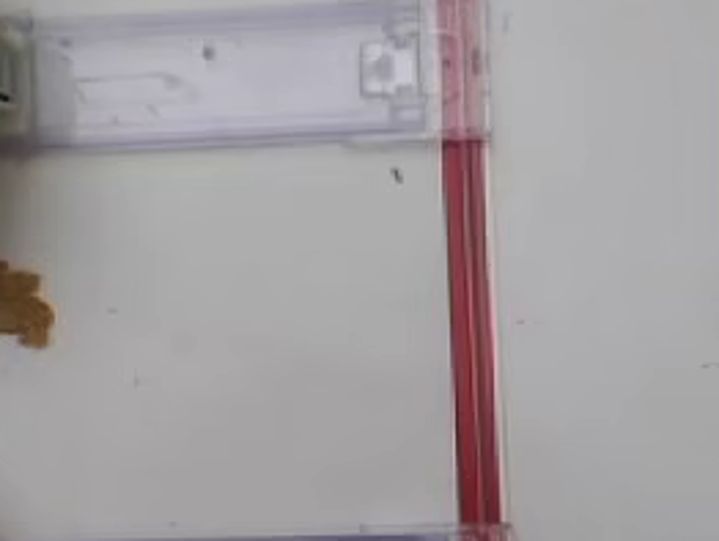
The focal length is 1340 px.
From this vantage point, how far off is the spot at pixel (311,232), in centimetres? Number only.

33.9

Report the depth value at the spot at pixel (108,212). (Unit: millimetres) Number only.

341

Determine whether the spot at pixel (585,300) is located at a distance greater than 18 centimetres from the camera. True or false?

true

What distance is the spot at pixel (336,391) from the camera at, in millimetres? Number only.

335

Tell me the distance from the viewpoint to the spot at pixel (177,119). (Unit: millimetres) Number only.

343

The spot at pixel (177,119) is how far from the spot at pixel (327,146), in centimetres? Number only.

3.9

